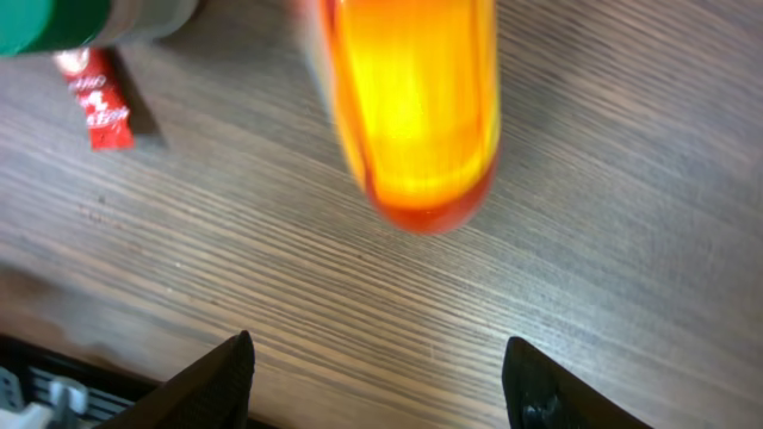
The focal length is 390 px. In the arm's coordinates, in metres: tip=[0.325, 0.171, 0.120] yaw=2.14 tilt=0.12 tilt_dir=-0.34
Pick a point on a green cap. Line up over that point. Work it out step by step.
Green cap: pixel (43, 24)
Going straight down, the gripper lands at: (402, 160)
Gap right in the image ≈ -0.107 m
Gap up in the image ≈ 0.071 m
Image right, in the arm's axes = (cos(yaw), sin(yaw)) = (cos(2.14), sin(2.14)) = (-0.539, 0.842)
Image up, in the arm's axes = (-sin(yaw), cos(yaw)) = (-0.842, -0.539)
Move = gap right · image right + gap up · image up = -0.107 · (-0.539, 0.842) + 0.071 · (-0.842, -0.539) = (-0.002, -0.128) m
Target = tip + move = (0.325, 0.171) + (-0.002, -0.128) = (0.323, 0.043) m
Distance to move = √((-0.002)² + (-0.128)²) = 0.128 m
Lined up before moving (within 0.02 m)? 0.128 ≥ 0.02, so no
